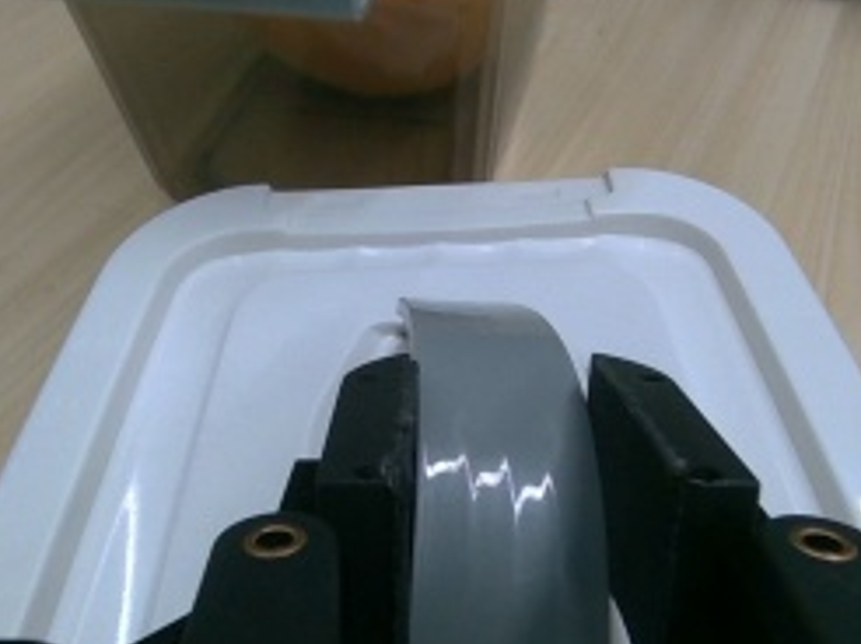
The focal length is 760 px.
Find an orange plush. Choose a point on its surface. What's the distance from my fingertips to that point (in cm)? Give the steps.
Where the fingertips would meet: pixel (501, 381), depth ≈ 11.2 cm
Orange plush: pixel (393, 54), depth ≈ 21.4 cm
Forward = object depth − fingertip depth = 21.4 − 11.2 = 10.2 cm
Right of the fingertips ≈ -2.1 cm
Down from the fingertips ≈ -9.0 cm
Straight-line distance = √(forward² + right² + down²) = √(10.2² + (-2.1)² + (-9.0)²) = 13.8 cm
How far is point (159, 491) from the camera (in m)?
0.194
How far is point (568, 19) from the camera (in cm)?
37.5
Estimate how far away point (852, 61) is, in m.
0.342
